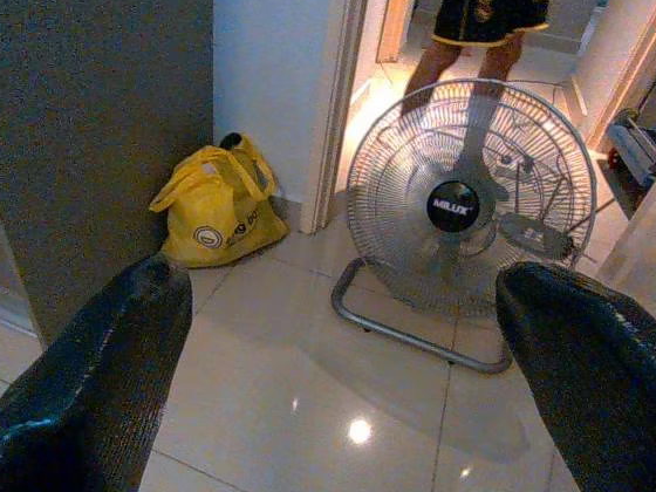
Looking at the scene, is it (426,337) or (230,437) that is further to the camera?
(426,337)

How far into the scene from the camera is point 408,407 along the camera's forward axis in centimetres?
89.0

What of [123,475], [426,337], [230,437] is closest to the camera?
[123,475]

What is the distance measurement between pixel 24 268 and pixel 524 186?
829 mm

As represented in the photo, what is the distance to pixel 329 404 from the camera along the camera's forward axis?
87.7 centimetres

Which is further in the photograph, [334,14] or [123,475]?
[334,14]

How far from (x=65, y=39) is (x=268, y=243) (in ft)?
2.00

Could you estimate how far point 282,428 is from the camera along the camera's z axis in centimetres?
84.0

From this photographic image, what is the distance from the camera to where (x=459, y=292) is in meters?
0.91

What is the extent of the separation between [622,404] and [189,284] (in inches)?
3.17

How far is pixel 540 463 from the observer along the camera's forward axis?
0.85 metres

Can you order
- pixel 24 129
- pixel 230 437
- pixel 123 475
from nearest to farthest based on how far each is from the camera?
pixel 123 475 < pixel 24 129 < pixel 230 437

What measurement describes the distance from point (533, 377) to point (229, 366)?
0.87 metres

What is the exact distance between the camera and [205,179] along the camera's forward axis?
986mm

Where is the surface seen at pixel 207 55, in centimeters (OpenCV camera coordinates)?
(-26.6, -42.2, 103.4)

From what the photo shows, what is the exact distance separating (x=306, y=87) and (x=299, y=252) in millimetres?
389

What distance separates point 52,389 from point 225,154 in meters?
1.01

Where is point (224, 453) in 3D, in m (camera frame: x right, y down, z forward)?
(-0.174, 0.349, 0.800)

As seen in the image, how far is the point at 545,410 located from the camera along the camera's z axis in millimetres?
91

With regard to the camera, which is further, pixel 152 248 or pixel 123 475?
pixel 152 248

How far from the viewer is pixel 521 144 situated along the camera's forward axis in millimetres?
797

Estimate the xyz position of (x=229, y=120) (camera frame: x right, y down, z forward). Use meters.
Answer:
(-0.238, -0.304, 1.133)

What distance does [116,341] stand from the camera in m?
0.07
